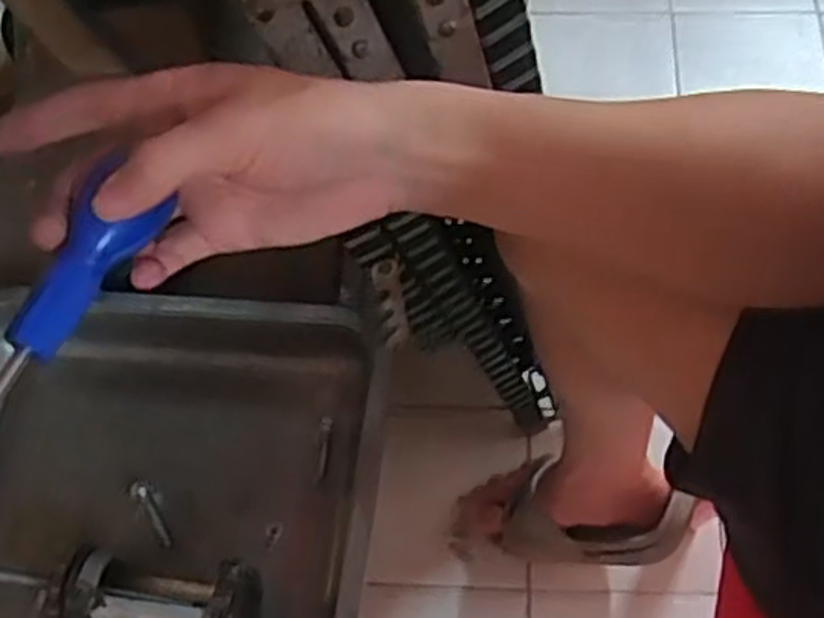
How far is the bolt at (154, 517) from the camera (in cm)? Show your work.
Edge pixels: (132, 482), (172, 546)
True size ≈ 4.7 cm
Size in pixels = √((172 - 132)² + (546 - 482)²) = 75 px
Focal length ≈ 910 px
Depth = focal length × true size / size in pixels = 910 × 4.7 / 75 = 57.0 cm
